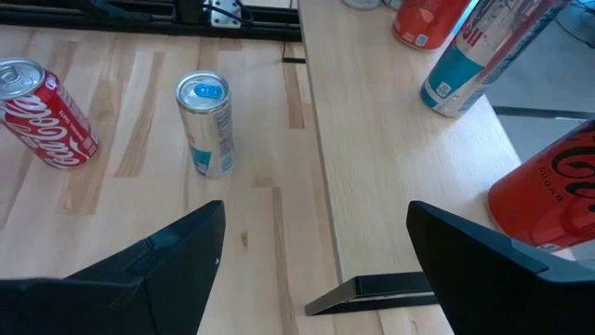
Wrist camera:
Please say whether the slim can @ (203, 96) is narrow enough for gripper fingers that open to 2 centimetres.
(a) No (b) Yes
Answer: a
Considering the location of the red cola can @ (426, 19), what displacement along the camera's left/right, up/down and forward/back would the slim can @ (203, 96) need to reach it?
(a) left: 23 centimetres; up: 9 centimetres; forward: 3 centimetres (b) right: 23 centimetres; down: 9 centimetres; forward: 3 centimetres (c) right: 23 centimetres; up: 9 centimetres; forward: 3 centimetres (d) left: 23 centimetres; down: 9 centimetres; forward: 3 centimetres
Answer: c
